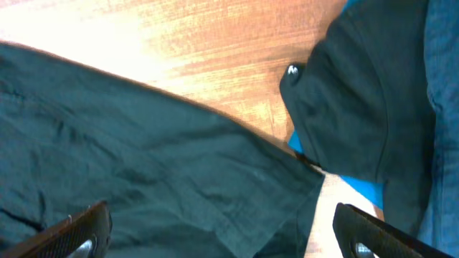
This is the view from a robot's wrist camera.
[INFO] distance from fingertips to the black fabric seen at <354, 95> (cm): 21.6
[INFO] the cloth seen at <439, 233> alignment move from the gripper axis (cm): right by 21.8; down by 12.7
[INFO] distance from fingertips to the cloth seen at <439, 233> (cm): 27.2
